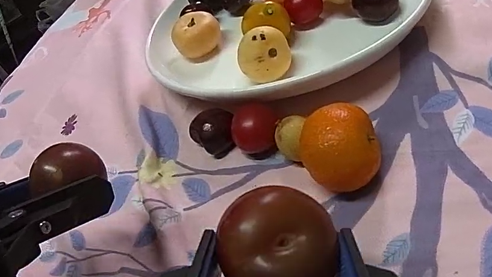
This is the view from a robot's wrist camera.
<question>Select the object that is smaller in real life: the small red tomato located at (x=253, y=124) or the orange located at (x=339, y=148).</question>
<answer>the small red tomato</answer>
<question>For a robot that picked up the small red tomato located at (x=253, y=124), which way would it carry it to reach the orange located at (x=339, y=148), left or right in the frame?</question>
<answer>right</answer>
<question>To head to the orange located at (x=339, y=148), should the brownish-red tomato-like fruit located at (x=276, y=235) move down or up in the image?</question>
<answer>up</answer>
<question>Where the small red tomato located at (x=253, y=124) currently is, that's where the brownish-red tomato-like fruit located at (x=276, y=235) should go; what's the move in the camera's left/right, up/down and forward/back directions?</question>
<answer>left by 0.6 inches, then up by 1.5 inches, then forward by 4.6 inches</answer>
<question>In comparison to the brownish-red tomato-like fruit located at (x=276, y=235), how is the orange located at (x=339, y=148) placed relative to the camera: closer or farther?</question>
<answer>farther</answer>
